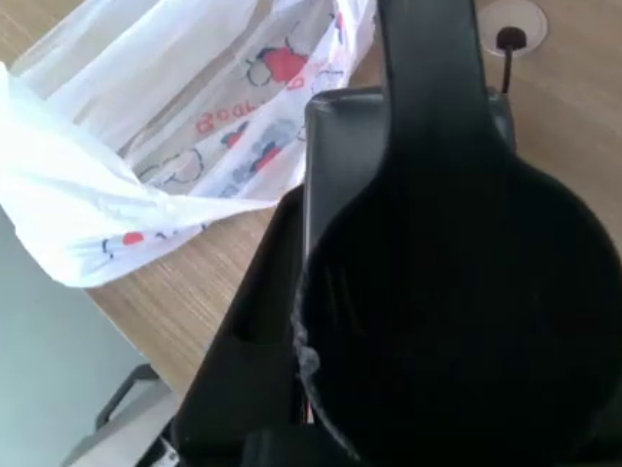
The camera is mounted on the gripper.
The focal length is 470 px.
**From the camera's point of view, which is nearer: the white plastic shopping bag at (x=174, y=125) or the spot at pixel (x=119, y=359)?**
the white plastic shopping bag at (x=174, y=125)

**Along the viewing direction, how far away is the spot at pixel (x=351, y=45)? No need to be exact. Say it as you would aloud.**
three hundred forty millimetres

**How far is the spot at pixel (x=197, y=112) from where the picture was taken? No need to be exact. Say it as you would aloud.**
four hundred twenty-five millimetres

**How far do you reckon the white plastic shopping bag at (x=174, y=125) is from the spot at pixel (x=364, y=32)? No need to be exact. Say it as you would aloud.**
one hundred eighty-seven millimetres

